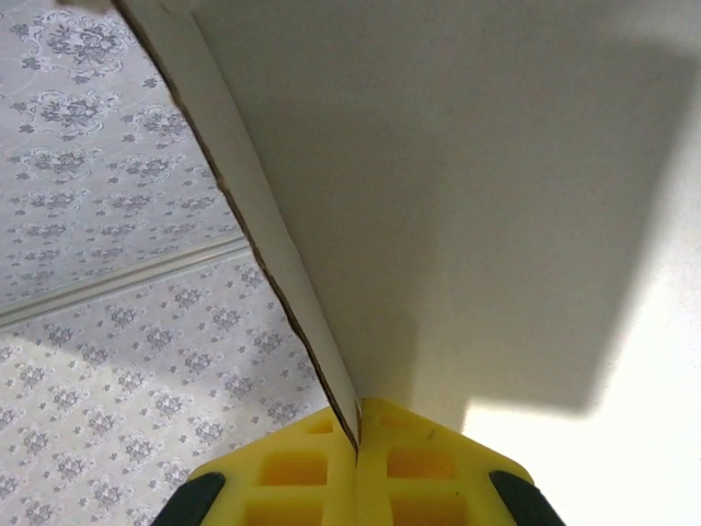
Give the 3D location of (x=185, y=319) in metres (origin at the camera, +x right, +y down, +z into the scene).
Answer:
(-0.290, 0.098, 0.745)

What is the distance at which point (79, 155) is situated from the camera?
45.6cm

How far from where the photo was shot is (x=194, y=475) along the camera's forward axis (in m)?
0.064

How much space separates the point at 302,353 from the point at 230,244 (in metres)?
0.227

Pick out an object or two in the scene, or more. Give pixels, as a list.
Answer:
- paper box (493, 164)

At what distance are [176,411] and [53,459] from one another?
223mm

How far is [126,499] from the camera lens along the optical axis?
26.57 inches

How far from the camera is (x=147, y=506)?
0.668 metres

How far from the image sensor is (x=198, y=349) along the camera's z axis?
72.8 centimetres

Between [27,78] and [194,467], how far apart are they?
57.7 cm

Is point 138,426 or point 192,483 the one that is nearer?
point 192,483

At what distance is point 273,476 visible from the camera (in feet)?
0.230

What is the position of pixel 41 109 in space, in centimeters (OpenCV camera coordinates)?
(-28.3, -14.1, 38.5)

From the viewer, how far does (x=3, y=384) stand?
2.459ft

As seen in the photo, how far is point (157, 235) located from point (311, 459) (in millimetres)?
682

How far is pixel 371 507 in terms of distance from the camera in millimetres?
56

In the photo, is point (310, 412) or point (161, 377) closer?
point (310, 412)
